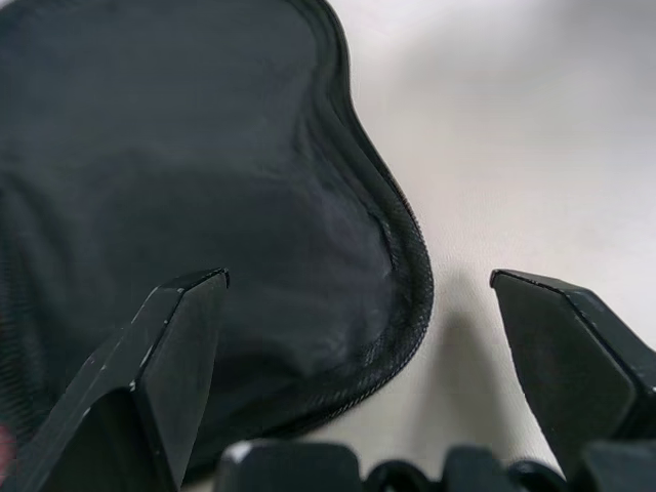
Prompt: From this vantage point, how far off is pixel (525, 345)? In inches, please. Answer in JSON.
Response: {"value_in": 3.4}

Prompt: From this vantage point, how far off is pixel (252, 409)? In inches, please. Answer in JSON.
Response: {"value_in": 3.9}

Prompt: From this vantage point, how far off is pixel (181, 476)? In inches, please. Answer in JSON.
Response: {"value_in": 2.7}

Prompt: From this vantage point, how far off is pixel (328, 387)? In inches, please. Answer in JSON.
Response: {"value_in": 4.2}

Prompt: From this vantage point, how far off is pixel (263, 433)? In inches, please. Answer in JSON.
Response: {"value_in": 3.8}

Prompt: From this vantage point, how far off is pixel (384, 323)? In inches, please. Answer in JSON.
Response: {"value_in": 4.5}

